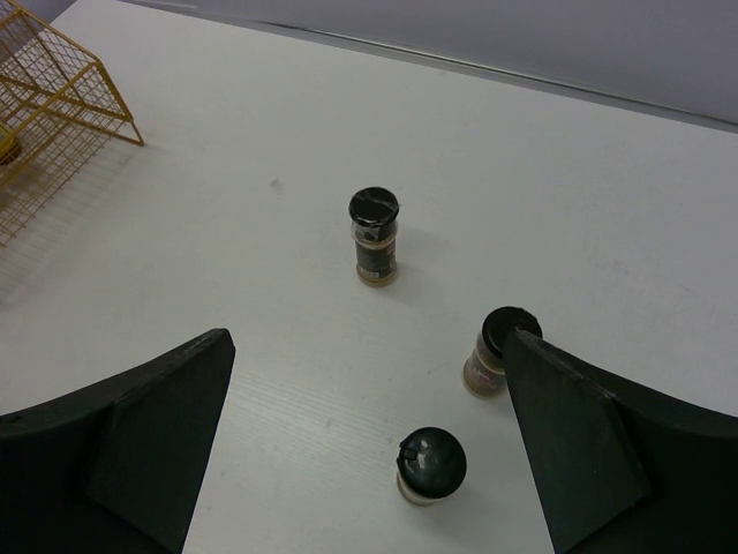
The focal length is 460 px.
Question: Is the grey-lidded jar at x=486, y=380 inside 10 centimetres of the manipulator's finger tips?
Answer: no

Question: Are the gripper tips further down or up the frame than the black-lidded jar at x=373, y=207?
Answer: down

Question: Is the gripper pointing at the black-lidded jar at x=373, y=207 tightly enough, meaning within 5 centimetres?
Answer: no

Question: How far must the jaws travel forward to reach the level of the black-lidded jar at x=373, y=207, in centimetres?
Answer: ~19.8 centimetres

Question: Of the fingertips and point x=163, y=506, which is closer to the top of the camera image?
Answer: the fingertips

